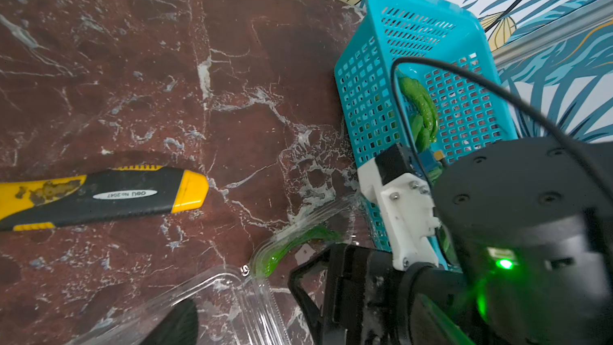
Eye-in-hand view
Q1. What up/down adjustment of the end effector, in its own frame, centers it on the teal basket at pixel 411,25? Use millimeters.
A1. up 66 millimeters

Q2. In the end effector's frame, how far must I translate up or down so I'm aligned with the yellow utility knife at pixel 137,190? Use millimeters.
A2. down 24 millimeters

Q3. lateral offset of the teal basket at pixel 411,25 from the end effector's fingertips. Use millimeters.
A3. right 142 millimeters

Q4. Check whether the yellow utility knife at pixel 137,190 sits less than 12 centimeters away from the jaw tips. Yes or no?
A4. no

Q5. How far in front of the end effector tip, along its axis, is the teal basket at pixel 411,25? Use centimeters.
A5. 32.8 centimeters

